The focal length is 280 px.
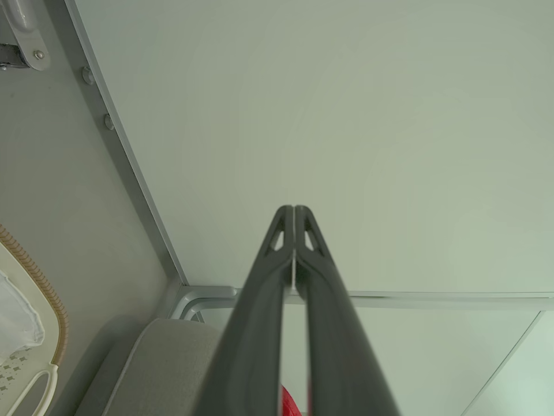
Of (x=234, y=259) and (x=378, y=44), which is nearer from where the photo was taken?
(x=378, y=44)

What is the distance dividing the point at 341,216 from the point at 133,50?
1.869 ft

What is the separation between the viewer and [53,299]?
1.285 ft

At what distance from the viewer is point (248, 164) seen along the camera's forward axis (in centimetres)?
64.2

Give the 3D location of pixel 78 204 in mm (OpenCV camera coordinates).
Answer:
(-425, -7, 604)

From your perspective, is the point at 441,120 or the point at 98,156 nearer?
the point at 441,120

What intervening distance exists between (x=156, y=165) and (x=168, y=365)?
44.7 cm

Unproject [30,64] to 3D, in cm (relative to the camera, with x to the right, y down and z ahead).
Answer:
(-39.4, -22.9, 43.2)

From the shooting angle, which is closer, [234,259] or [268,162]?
[268,162]

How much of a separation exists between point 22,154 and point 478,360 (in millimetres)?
1469

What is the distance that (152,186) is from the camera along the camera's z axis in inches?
28.09

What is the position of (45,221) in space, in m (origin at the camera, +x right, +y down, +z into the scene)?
(-0.436, 0.024, 0.528)

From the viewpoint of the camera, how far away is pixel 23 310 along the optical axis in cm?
38.6

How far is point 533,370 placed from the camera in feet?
3.629

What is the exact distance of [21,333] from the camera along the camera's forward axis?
1.297 ft

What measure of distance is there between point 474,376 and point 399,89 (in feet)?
3.914

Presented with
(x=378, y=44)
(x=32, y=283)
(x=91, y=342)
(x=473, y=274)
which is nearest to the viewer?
(x=32, y=283)

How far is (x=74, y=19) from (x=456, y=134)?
0.766m

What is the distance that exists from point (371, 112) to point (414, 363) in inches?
40.25

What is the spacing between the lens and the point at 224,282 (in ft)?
2.954

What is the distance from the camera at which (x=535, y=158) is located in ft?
1.760

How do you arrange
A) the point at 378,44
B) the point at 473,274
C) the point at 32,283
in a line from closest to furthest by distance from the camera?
the point at 32,283 < the point at 378,44 < the point at 473,274

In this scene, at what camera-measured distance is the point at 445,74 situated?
1.550 ft
